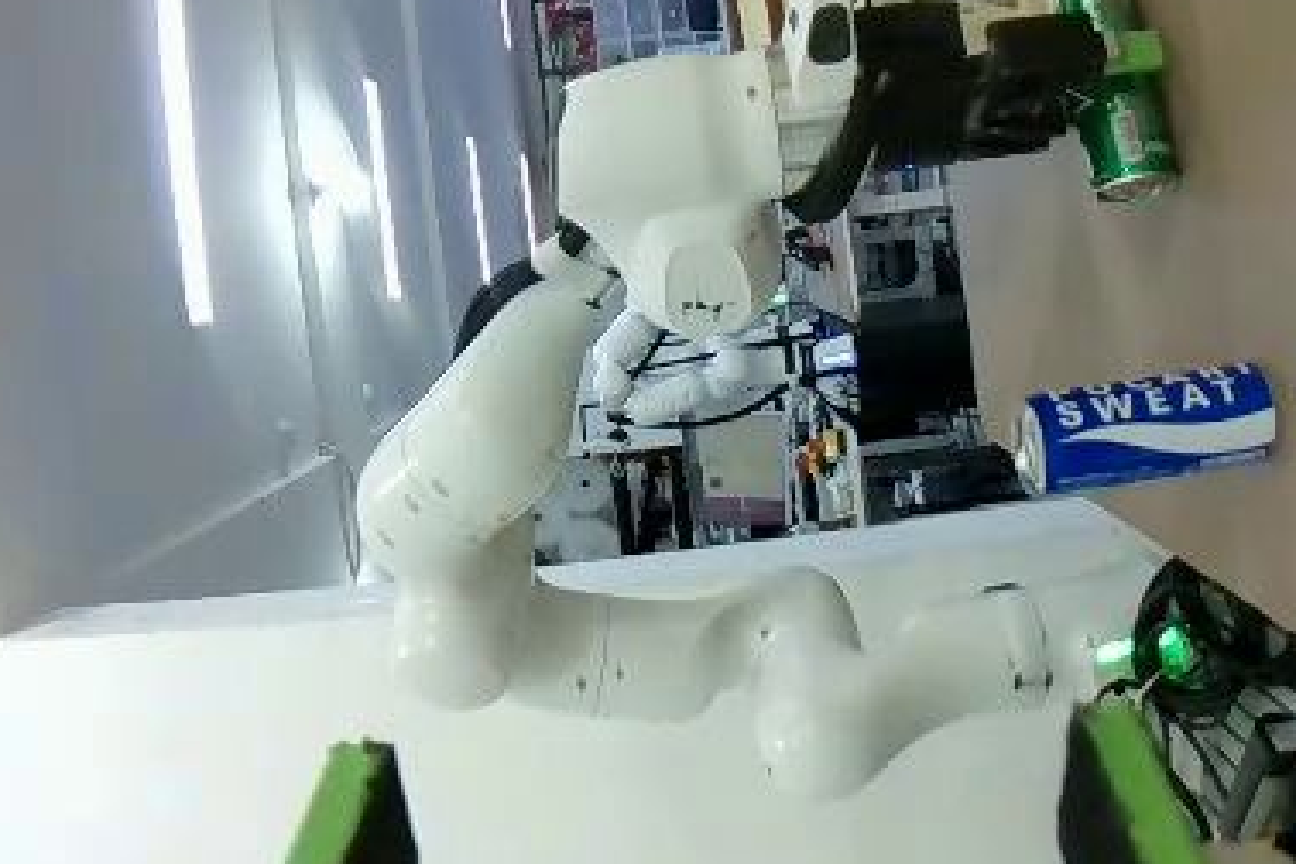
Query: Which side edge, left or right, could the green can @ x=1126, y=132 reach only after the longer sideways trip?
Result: left
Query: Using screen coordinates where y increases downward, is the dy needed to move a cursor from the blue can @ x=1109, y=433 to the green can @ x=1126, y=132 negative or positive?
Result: negative
